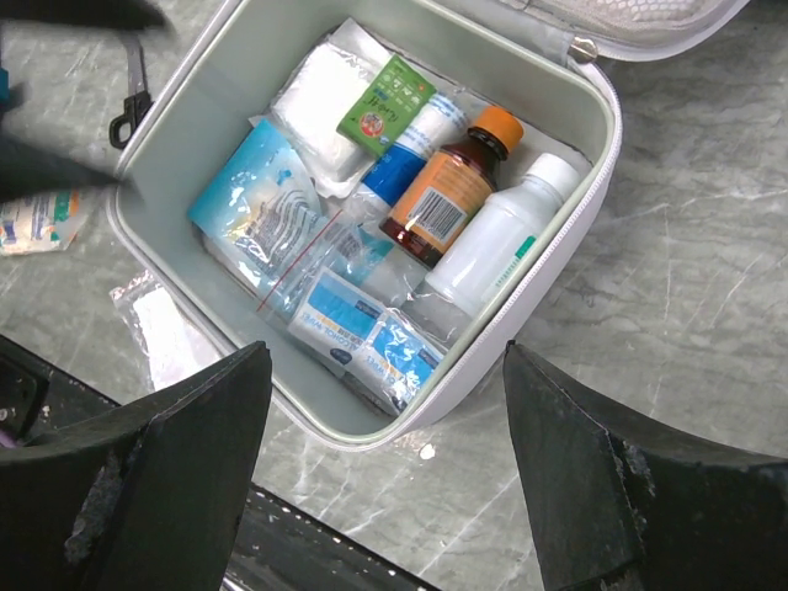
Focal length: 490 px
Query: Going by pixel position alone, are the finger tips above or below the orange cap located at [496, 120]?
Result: Below
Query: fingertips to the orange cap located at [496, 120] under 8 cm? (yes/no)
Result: No
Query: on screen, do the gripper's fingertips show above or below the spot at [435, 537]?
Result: Above
